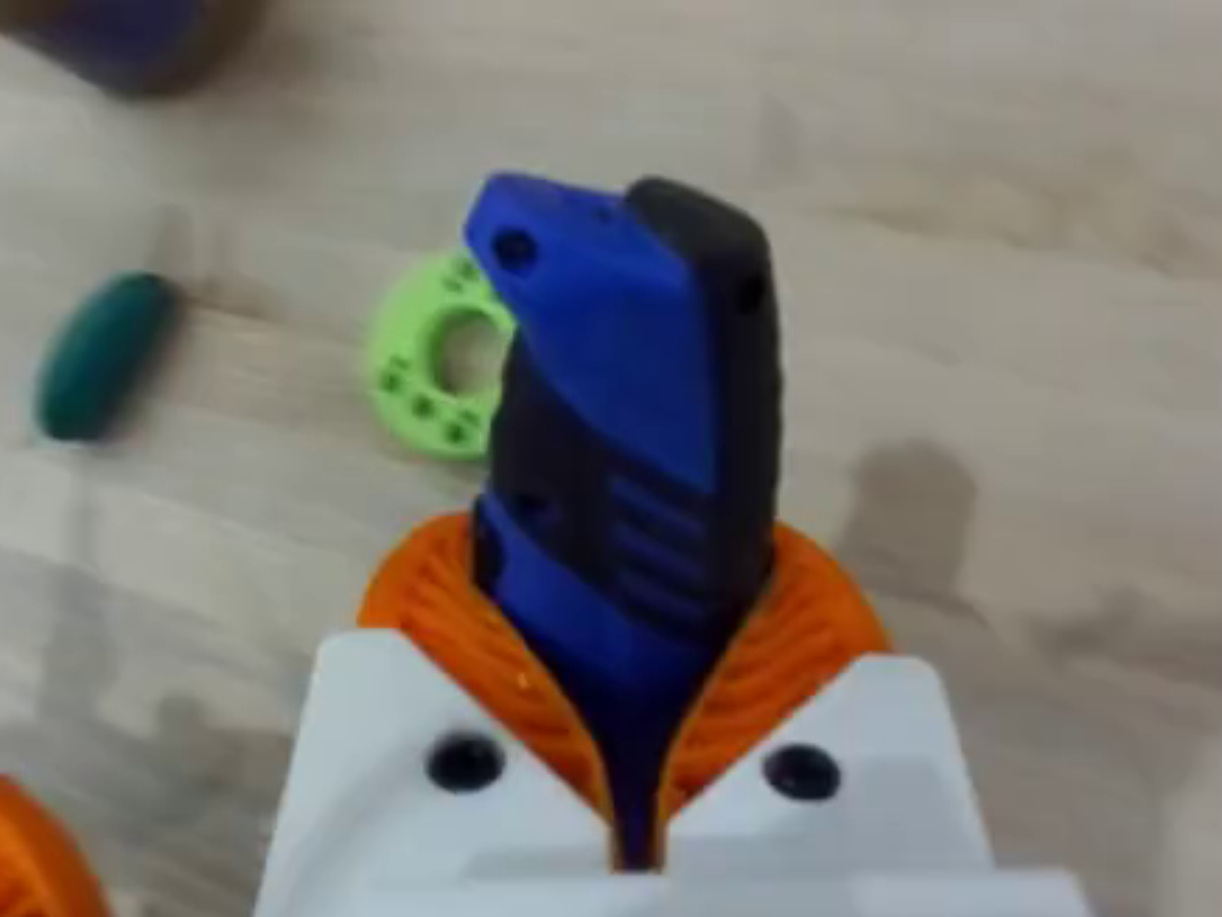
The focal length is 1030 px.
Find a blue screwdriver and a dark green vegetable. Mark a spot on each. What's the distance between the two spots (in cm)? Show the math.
Blue screwdriver: at (634, 394), depth ≈ 14.3 cm
Dark green vegetable: at (107, 354), depth ≈ 46.3 cm
Offset in the image plane ≈ 23.3 cm
Depth offset = 46.3 - 14.3 = 32.0 cm
Distance = sqrt(offset in the image plane^2 + depth offset^2) = sqrt(23.3^2 + 32.0^2) = 39.6 cm
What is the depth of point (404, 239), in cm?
46.2
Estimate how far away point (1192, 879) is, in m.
0.34
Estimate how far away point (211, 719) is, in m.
0.45
